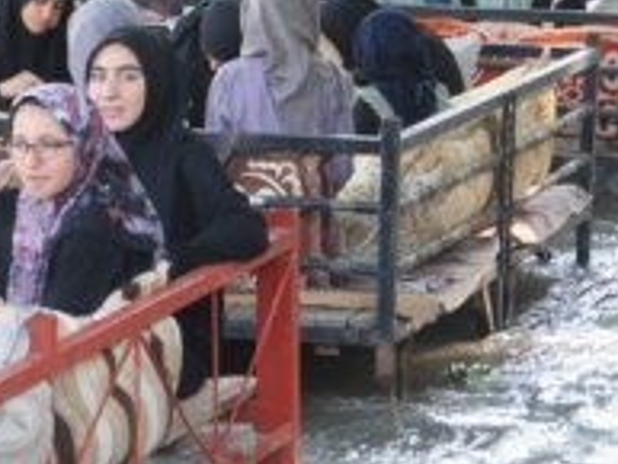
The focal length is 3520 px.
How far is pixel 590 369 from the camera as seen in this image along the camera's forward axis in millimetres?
8816

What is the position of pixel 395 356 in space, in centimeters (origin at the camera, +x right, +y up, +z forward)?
(20, -29, 825)

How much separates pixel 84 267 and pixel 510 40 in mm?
3946

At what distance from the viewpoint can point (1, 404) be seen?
17.5ft

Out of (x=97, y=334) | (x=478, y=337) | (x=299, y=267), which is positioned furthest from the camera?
(x=478, y=337)

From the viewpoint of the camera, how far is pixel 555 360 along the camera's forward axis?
8888mm

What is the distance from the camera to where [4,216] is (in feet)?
22.0

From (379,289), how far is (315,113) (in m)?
0.54

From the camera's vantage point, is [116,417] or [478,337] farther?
[478,337]

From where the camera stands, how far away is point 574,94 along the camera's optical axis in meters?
10.1

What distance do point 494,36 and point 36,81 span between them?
6.82 ft

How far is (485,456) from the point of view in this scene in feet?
26.0

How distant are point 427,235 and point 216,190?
1581mm

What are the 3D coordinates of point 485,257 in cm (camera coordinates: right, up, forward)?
(43, -6, 874)

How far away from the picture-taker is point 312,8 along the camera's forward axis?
27.2 ft

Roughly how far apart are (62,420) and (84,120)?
3.25 ft

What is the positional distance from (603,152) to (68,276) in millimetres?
4861

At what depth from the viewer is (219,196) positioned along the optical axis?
6.78 m

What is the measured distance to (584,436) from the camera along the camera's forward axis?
26.7 ft

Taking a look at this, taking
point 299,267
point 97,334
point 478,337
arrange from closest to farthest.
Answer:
point 97,334 < point 299,267 < point 478,337

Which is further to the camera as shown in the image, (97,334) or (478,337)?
(478,337)

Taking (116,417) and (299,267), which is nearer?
(116,417)

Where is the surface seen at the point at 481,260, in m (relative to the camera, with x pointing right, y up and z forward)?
(0.42, -0.07, 8.70)
